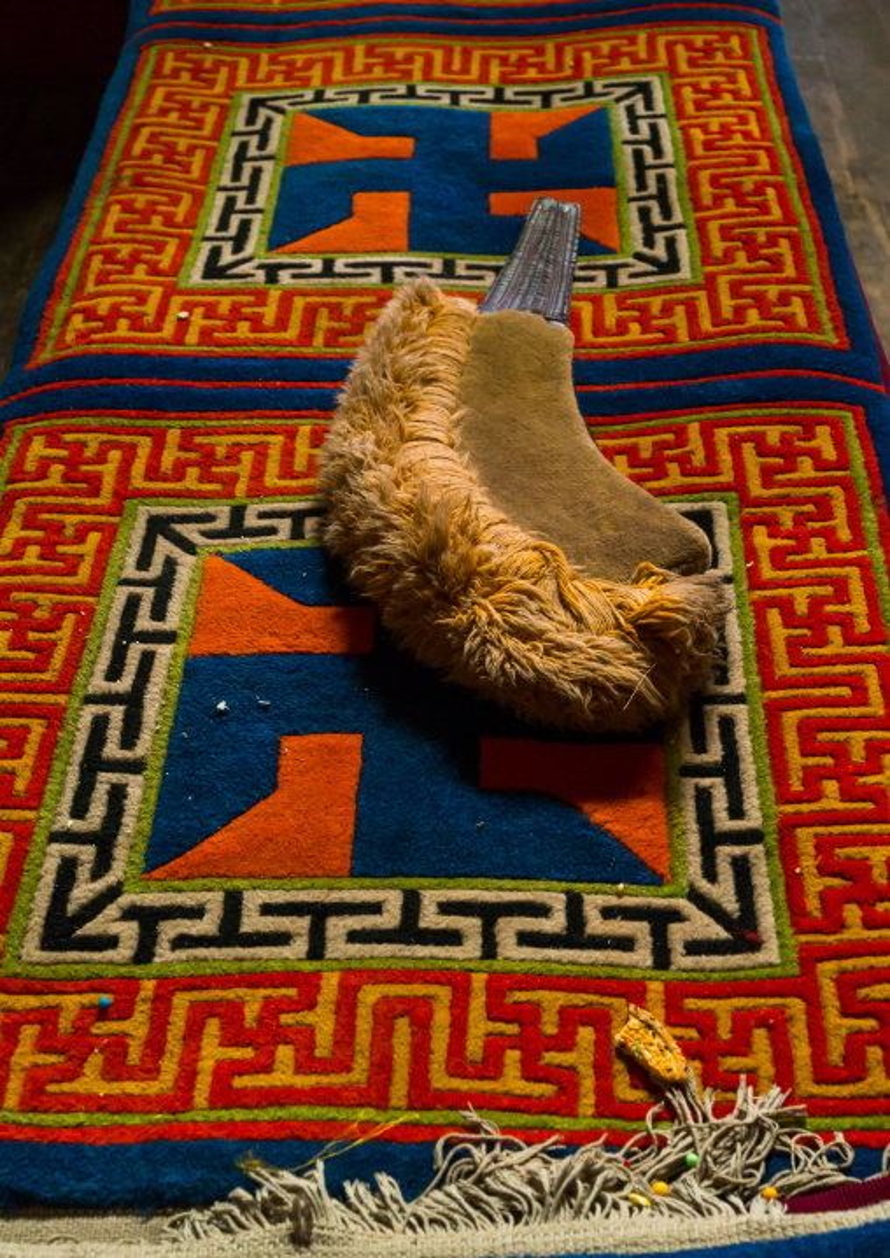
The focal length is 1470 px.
(1) In the actual world, the yellow fur hat seen at 486,552 is how far from the spot at 170,442 (m)?
Solution: About 0.323 m.
(2) Can you measure the spot at 878,836 to the spot at 640,128 (m)?
Solution: About 0.775 m.
(3) Relative to the camera, is the spot at 878,836 farther off than the spot at 170,442?
Solution: Nope.
(4) Range to the yellow fur hat seen at 486,552 (m)?
Solution: About 1.001 m.
(5) what depth is the spot at 650,994 at
Give it in m.
Solution: About 0.923 m.
(6) distance camera the spot at 640,128
Give it in m.
Solution: About 1.425 m.
